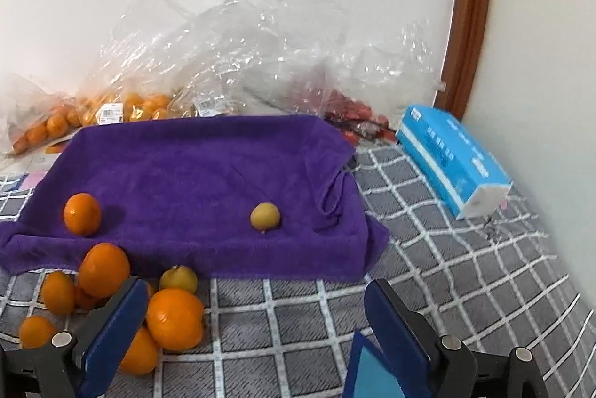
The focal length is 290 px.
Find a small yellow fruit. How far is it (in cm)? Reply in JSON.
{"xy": [265, 217], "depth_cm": 25.0}
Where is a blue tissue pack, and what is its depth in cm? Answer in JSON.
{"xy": [464, 174], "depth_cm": 24.8}
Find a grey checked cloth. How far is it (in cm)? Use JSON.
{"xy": [492, 285], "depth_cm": 20.1}
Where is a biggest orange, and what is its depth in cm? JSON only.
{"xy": [174, 311], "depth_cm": 16.8}
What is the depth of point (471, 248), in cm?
22.9
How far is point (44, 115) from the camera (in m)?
0.383
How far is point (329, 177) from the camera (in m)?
0.281
